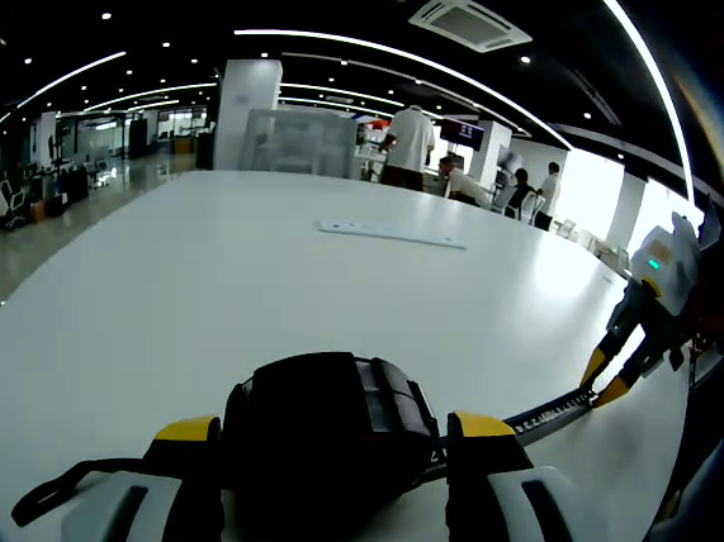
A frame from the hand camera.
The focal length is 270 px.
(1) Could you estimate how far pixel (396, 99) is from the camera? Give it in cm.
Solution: Close to 563.4 cm.
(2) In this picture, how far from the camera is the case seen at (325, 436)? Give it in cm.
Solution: The case seen at (325, 436) sits about 6.1 cm away.
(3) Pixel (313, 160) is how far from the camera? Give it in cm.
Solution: Depth: 101.8 cm.
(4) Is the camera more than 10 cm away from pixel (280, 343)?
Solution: yep
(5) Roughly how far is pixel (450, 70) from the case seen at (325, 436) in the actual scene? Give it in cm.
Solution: ~484.6 cm
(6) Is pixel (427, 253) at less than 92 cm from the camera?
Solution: yep
